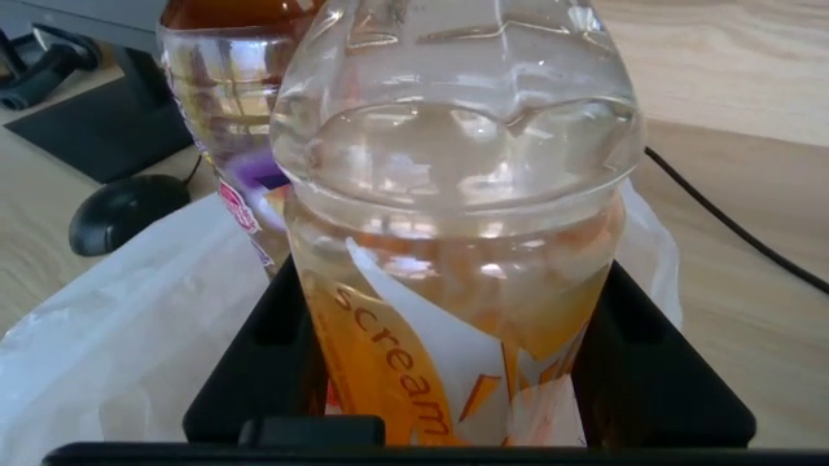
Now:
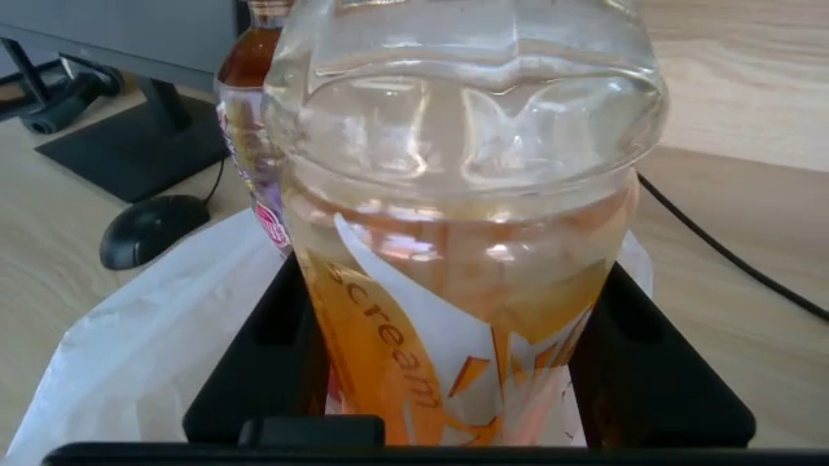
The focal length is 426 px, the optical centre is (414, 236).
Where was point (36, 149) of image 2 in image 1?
[6, 126]
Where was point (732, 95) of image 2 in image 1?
[754, 67]
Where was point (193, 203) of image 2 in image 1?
[172, 184]
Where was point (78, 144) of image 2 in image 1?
[50, 121]
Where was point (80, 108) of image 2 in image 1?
[55, 82]
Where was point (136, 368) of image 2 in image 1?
[88, 371]
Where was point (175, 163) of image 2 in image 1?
[154, 141]
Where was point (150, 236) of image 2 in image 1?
[124, 219]
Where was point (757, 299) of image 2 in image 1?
[783, 288]
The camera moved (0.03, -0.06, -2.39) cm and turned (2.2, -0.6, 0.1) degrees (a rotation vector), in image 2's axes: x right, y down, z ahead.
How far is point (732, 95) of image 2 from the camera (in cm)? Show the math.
Same point in image 1: (754, 67)
Lens distortion: small
Without the rotation = (754, 67) rotated by (-2.2, 0.6, -0.1) degrees = (756, 84)
Parallax in x = 756 - 732 = 24 px
Pixels from centre = 756 - 414 = 342 px
Depth = (focal length * move right - pixels from centre * move ahead) / parallax = (426 * 0.03 - 342 * (-2.39)) / 24 = (12.78 - (-817.38)) / 24 = 830.16 / 24 = 34.6 cm
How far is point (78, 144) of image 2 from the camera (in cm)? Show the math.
Same point in image 1: (50, 121)
Lens distortion: small
Without the rotation = (50, 121) rotated by (-2.2, 0.6, -0.1) degrees = (61, 140)
Parallax in x = 61 - 78 = -17 px
Pixels from centre = 61 - 414 = -353 px
Depth = (focal length * move right - pixels from centre * move ahead) / parallax = (426 * 0.03 - (-353) * (-2.39)) / (-17) = (12.78 - 843.67) / (-17) = -830.89 / (-17) = 48.9 cm
